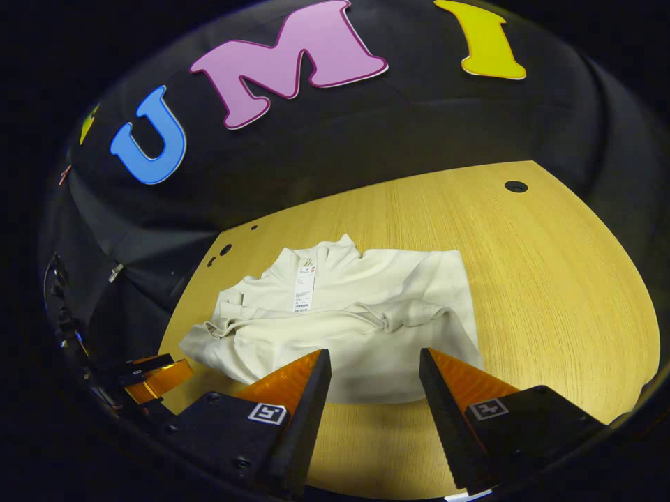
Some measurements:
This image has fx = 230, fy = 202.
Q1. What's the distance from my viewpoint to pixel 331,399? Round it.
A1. 9 inches.

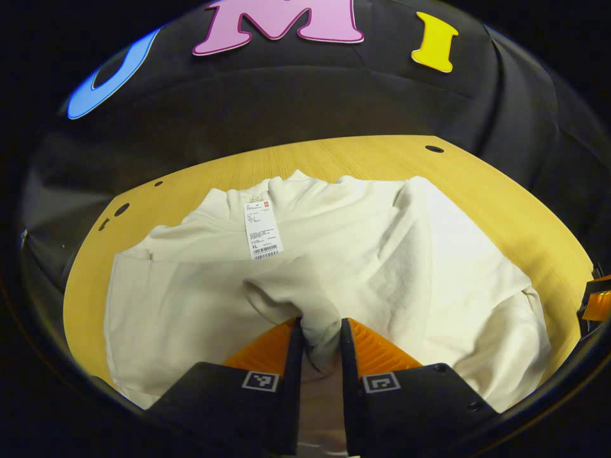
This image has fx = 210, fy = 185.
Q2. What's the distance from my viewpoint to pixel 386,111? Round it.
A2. 16 inches.

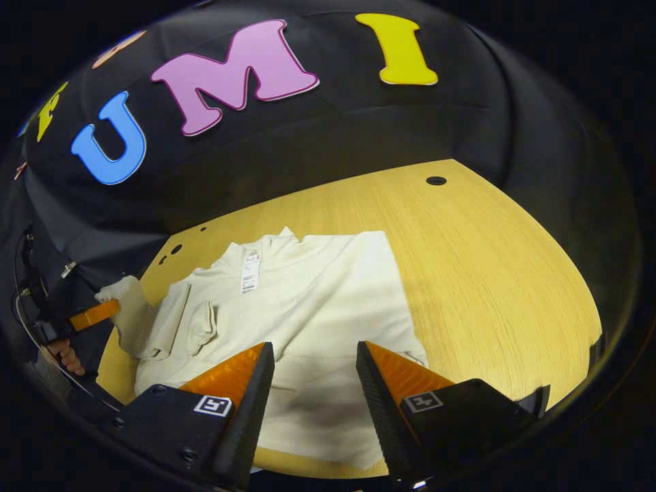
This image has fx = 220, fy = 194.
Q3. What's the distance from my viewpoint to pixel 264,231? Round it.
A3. 22 inches.

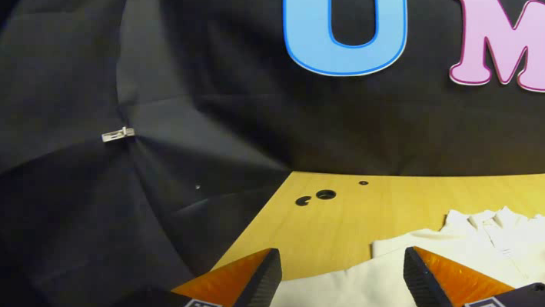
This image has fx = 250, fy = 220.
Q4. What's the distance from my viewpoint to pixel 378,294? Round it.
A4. 11 inches.

